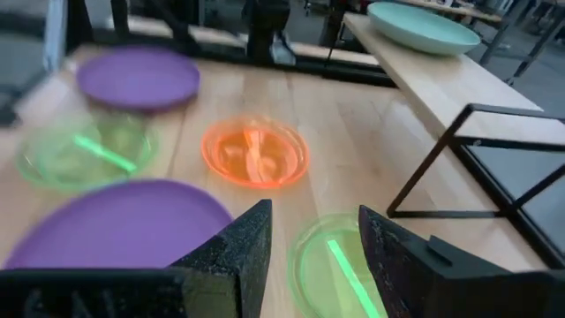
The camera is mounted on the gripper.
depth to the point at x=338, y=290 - 29 cm.
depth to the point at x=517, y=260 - 36 cm.
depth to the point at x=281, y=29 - 60 cm.
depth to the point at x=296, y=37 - 302 cm.
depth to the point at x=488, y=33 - 319 cm.
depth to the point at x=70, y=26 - 52 cm.
